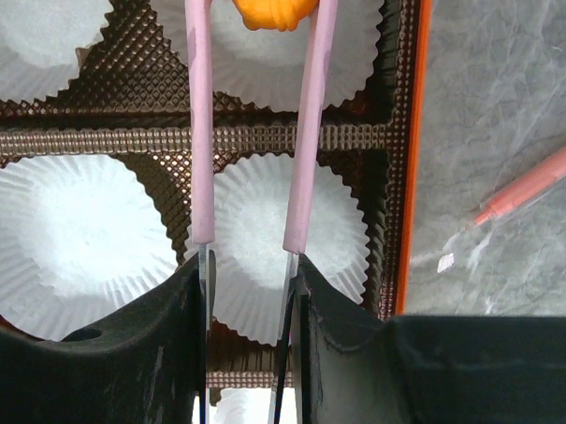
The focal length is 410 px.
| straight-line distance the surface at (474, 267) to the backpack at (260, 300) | No backpack in this image. |
| viewer distance to the surface at (28, 289) | 19.3 centimeters. |
| orange box (x, y) | (413, 127) |
| camera-to-surface at (502, 35) distance | 17.9 centimeters. |
| pixel of the orange cookie | (268, 7) |
